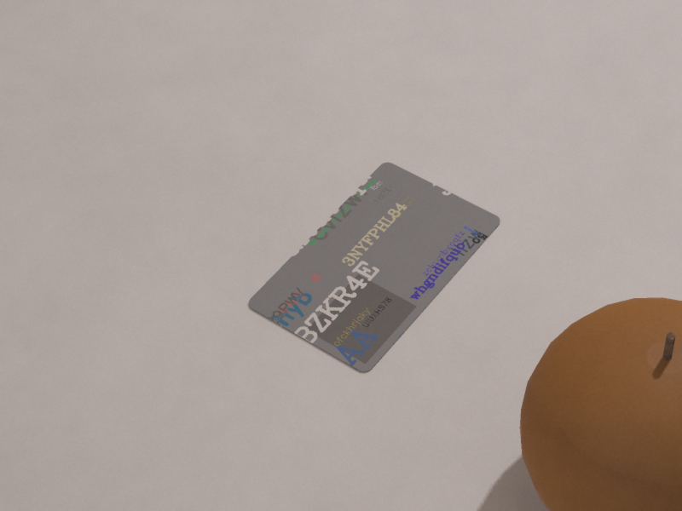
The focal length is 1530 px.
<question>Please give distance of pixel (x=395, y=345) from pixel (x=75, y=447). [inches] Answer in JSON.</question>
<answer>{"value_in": 4.5}</answer>
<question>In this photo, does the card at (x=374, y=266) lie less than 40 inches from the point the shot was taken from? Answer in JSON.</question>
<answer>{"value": true}</answer>
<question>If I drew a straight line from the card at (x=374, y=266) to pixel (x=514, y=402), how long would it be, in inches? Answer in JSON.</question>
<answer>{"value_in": 3.0}</answer>
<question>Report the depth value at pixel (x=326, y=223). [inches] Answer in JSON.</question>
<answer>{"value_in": 22.5}</answer>
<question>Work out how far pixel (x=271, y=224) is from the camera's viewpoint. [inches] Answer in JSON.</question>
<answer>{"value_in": 22.6}</answer>
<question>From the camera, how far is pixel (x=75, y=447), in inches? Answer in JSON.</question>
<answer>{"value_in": 20.3}</answer>
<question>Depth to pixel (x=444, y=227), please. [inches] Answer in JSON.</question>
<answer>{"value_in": 22.3}</answer>
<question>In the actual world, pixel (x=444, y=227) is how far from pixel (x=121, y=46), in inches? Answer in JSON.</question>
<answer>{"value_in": 6.7}</answer>
